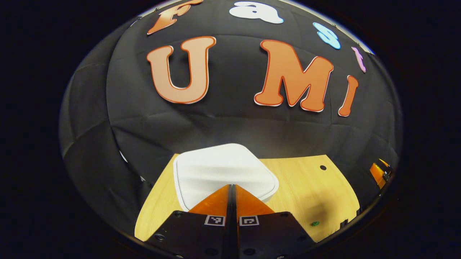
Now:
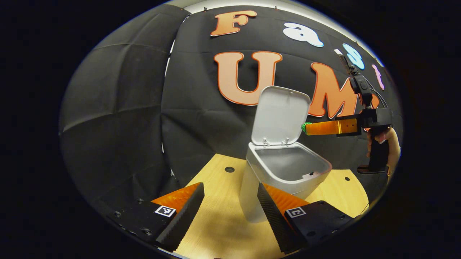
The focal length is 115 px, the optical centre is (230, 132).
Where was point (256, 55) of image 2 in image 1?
[185, 45]
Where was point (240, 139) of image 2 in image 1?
[191, 137]
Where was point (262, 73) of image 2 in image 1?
[193, 64]
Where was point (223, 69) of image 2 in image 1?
[155, 68]
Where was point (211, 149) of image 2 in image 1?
[169, 151]
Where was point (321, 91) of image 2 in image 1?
[275, 75]
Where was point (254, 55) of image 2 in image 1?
[183, 45]
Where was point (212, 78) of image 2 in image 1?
[149, 79]
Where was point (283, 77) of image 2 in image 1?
[221, 63]
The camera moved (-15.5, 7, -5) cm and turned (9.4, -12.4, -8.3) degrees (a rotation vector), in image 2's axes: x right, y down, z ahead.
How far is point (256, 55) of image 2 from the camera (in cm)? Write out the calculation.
Same point in image 1: (185, 45)
Lens distortion: too large to triangulate
Depth ~ 39.7 cm
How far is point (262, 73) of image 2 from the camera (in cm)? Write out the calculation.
Same point in image 1: (193, 64)
Lens distortion: too large to triangulate
Depth ~ 43.4 cm
